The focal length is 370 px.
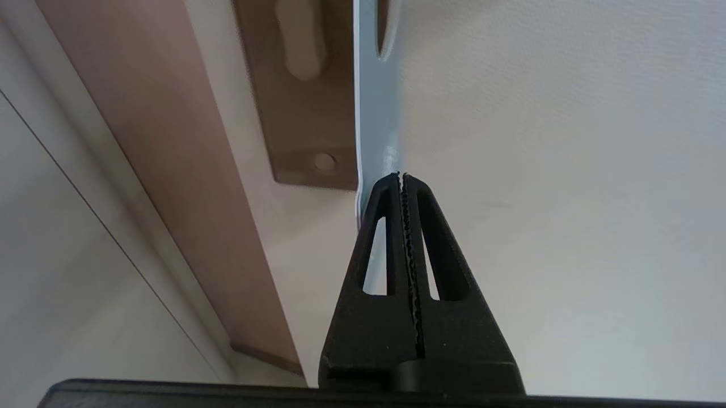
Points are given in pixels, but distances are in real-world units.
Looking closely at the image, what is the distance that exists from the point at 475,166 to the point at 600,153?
0.206ft

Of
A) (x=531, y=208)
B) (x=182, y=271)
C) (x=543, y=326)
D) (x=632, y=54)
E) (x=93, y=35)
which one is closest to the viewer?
(x=632, y=54)

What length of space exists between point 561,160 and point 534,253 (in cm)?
8.0

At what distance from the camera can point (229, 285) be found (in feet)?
2.579

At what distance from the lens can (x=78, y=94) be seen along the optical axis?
0.459 m

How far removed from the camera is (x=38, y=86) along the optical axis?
1.295ft

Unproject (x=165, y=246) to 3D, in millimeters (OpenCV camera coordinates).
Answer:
(-366, 77, 675)

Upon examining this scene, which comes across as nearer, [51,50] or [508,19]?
[508,19]

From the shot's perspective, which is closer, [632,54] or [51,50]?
[632,54]

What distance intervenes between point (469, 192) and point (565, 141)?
6.1cm

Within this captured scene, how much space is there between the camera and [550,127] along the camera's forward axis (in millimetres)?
182

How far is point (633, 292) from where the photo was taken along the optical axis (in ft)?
0.833

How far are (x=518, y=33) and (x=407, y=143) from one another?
0.081 metres

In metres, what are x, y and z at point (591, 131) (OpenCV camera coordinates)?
(0.113, -0.037, 0.178)

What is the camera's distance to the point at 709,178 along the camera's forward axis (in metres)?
0.182

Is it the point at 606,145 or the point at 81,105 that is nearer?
the point at 606,145

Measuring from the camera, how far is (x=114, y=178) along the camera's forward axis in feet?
1.715

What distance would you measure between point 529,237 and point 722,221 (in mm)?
100

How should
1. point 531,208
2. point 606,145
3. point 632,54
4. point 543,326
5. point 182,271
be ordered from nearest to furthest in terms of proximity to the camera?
1. point 632,54
2. point 606,145
3. point 531,208
4. point 543,326
5. point 182,271

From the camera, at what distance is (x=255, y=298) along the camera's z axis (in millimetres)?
798

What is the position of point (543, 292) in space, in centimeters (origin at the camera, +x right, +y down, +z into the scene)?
(13.9, 6.7, 27.6)

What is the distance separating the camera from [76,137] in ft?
1.463

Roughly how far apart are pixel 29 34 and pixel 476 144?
482mm
